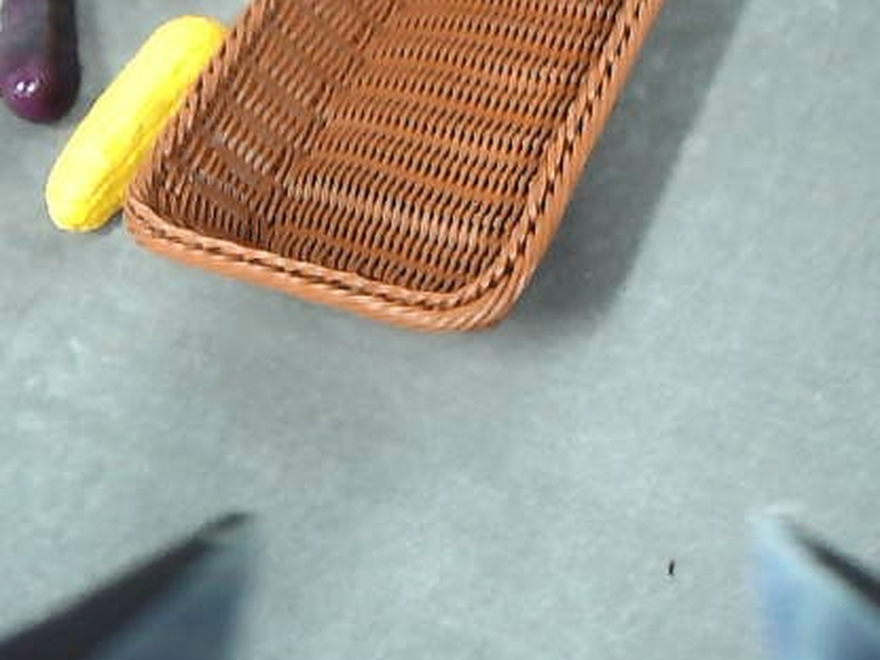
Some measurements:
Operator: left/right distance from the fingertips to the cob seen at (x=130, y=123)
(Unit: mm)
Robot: Roughly 194 mm left.
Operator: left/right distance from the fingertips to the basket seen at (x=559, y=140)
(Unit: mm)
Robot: Roughly 14 mm right.
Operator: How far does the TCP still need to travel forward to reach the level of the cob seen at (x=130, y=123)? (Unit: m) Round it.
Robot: Approx. 0.37 m.
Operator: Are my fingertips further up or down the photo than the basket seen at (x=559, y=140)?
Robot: In the photo, the fingertips appear further down.
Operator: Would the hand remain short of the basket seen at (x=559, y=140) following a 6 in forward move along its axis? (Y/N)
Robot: Y
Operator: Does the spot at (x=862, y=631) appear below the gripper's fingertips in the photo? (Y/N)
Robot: Y.
